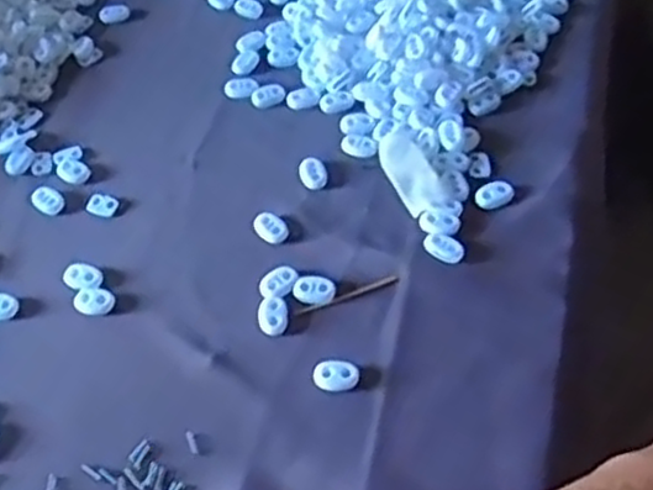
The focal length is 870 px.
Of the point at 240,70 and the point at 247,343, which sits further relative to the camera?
the point at 240,70

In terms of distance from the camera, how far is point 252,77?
0.580 meters

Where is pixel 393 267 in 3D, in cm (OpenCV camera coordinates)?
(3.7, 1.2, 49.0)

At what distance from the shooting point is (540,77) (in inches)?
22.57

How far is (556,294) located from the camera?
475 millimetres

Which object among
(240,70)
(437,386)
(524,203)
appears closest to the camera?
(437,386)

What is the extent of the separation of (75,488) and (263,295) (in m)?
0.137

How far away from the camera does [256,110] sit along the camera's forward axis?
56.7 cm

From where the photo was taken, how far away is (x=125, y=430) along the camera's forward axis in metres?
0.443

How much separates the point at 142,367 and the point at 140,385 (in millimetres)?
11

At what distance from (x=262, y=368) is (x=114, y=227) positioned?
0.441ft

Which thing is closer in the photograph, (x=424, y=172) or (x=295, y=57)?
(x=424, y=172)

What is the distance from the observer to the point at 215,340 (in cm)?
46.9

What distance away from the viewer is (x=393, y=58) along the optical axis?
1.874ft

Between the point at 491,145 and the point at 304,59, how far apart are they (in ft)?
0.473

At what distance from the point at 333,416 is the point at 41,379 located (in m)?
0.158

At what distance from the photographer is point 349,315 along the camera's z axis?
0.475 meters

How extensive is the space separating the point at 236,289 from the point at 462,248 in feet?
0.422

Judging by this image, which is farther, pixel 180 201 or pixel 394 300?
pixel 180 201

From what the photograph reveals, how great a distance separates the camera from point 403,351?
46.1 cm

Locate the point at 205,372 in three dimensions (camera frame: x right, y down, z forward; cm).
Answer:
(-6.4, 6.6, 45.8)

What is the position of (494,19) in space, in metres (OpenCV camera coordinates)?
(0.114, -0.155, 0.586)

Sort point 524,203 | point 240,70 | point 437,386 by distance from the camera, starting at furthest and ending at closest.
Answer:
point 240,70 → point 524,203 → point 437,386
